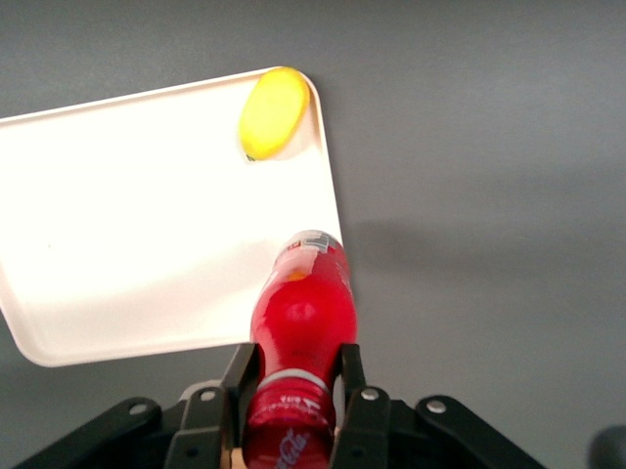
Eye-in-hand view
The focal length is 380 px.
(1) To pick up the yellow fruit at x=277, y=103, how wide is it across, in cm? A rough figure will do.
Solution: Somewhere near 5 cm.
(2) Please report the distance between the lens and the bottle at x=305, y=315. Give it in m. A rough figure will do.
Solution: The bottle at x=305, y=315 sits about 0.16 m away.
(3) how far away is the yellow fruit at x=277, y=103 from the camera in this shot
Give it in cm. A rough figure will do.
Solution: About 32 cm.
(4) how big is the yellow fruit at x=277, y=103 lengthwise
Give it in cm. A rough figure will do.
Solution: 8 cm, roughly.
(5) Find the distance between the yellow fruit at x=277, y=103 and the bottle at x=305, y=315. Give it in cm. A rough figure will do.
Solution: approx 22 cm
